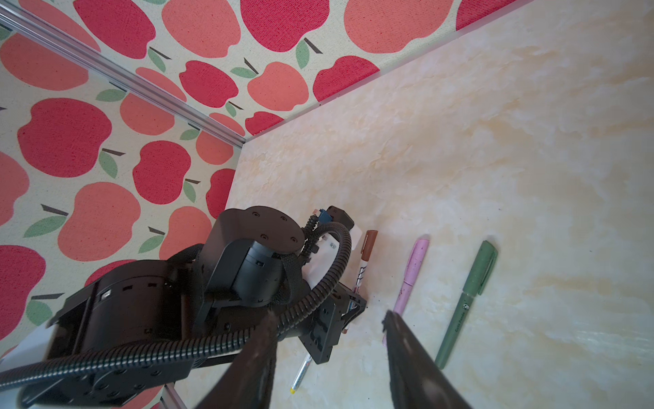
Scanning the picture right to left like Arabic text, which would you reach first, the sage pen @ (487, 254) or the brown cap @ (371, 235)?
the sage pen
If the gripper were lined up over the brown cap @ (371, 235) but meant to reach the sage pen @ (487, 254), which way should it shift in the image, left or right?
right
